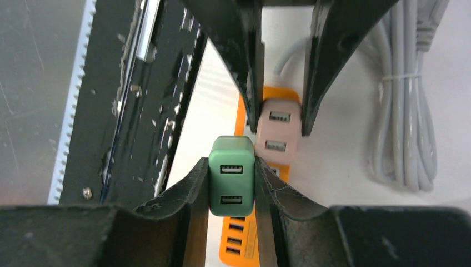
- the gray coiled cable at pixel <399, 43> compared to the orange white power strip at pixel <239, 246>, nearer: the gray coiled cable
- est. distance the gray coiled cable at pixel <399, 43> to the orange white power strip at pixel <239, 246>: 8 inches
